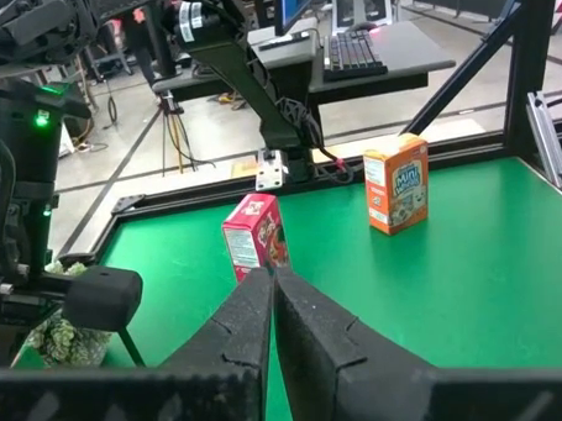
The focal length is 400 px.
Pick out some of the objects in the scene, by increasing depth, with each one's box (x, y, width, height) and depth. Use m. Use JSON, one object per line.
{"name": "red box", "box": [222, 194, 67, 87], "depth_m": 0.458}
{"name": "orange cereal box", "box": [363, 135, 66, 100], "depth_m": 0.525}
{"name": "black keyboard", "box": [324, 31, 64, 50], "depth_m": 1.137}

